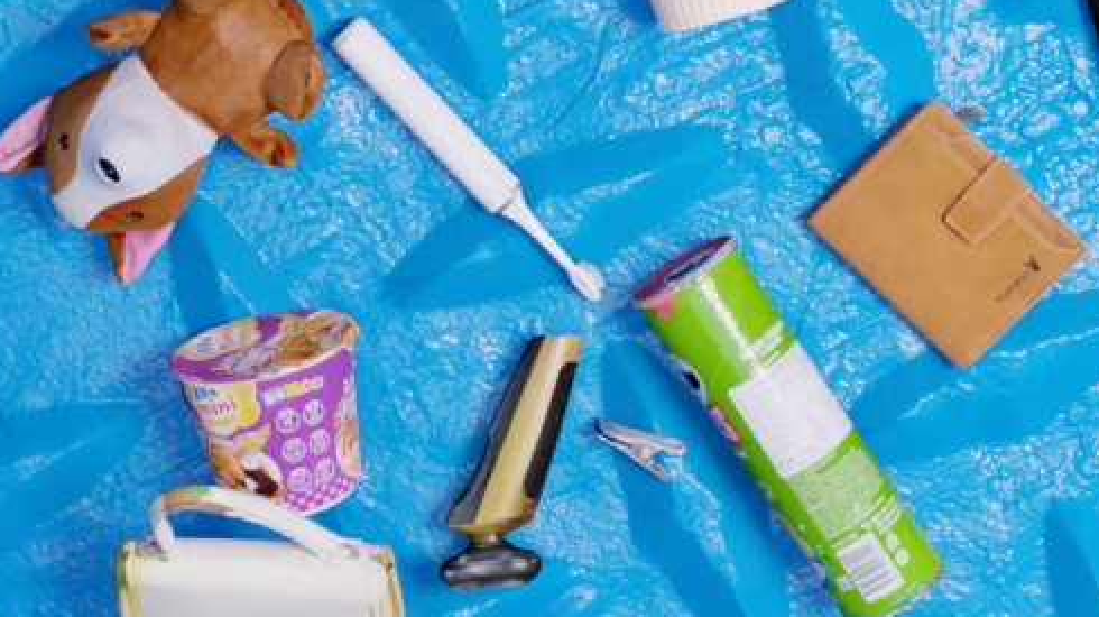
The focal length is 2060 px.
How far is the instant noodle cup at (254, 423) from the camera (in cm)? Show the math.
Edges: (302, 309), (301, 513)
Physical span ≈ 12.0 cm
Span in the image = √((302 - 301)² + (513 - 309)²) = 204 px
Distance = focal length · physical span / span in the image = 2060 · 12.0 / 204 = 121.2 cm
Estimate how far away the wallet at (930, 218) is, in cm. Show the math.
Edges: (869, 155), (1026, 312)
Physical span ≈ 13.1 cm
Span in the image = √((1026 - 869)² + (312 - 155)²) = 222 px
Distance = focal length · physical span / span in the image = 2060 · 13.1 / 222 = 121.6 cm
